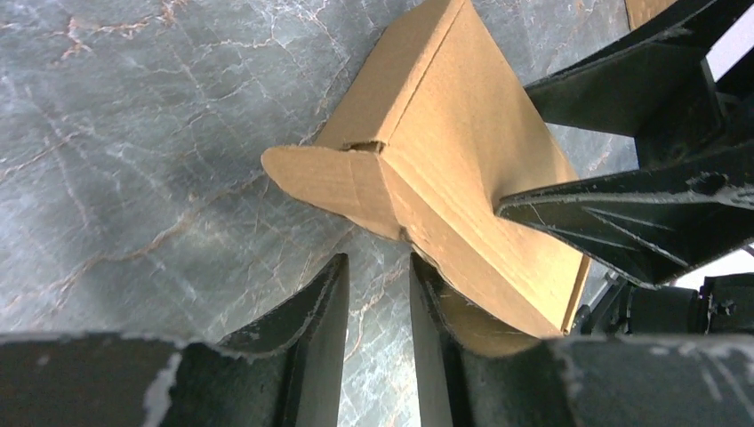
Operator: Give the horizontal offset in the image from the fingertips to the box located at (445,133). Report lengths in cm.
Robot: Something like 2.8 cm right.
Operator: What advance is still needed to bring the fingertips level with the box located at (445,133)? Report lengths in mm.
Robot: About 44 mm.
